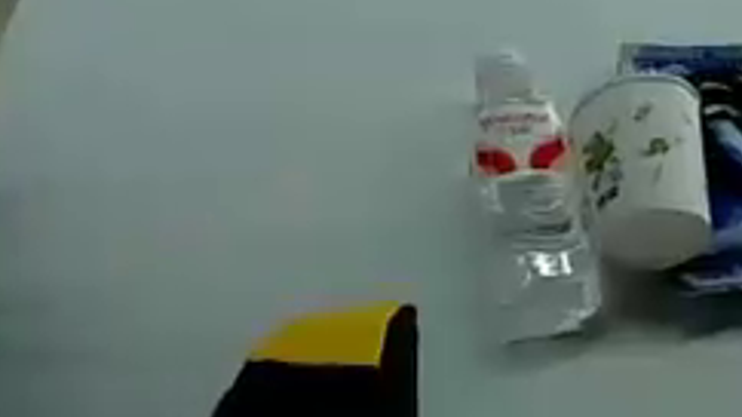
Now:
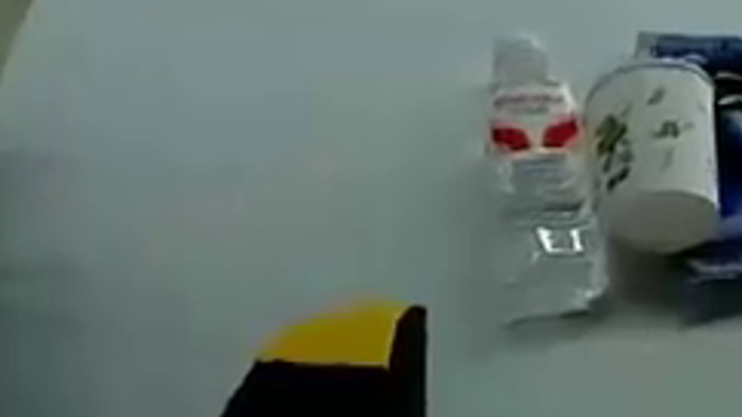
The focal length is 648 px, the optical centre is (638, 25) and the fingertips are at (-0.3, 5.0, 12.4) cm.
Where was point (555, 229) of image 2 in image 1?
[545, 252]
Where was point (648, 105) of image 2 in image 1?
[635, 122]
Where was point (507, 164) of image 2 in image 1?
[493, 185]
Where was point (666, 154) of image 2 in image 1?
[655, 172]
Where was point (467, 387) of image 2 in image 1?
[461, 402]
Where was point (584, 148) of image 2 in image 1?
[571, 167]
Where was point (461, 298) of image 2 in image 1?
[453, 317]
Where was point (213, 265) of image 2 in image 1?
[197, 287]
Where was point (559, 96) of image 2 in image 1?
[544, 115]
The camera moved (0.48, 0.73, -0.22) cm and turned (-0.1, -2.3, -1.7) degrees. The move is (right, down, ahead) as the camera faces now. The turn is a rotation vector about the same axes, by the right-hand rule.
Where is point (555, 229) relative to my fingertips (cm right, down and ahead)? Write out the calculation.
In image 1: (545, 252)
Lens distortion: too large to triangulate
Estimated depth ≈ 32.2 cm
Right of the camera ≈ -4.3 cm
Down from the camera ≈ 10.6 cm
Offset = (right, down, depth) - fingertips = (-4.3, 10.6, 32.2) - (-0.3, 5.0, 12.4) = (-4.0, 5.6, 19.8) cm
Between the fingers? no
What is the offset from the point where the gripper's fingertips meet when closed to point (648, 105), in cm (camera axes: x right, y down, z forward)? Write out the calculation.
In image 1: (635, 122)
Lens distortion: small
With the camera's turn undone = (635, 122) rotated by (0.1, 2.3, 1.7) degrees = (658, 121)
Disparity in y = 121 - 105 = 16 px
Pixels from centre = 121 - 25 = 96 px
Depth = (focal length * move down - pixels from centre * move ahead) / disparity = (648 * 0.73 - 96 * (-0.22)) / 16 = (473.04 - (-21.12)) / 16 = 494.16 / 16 = 30.9 cm
Right of the camera = (x - centre x) * depth / focal length = (648 - 638) * 30.9 / 648 = 0.5 cm
Down from the camera = (y - centre y) * depth / focal length = (105 - 25) * 30.9 / 648 = 3.8 cm
Offset = (right, down, depth) - fingertips = (0.5, 3.8, 30.9) - (-0.3, 5.0, 12.4) = (0.8, -1.2, 18.5) cm
Between the fingers? no
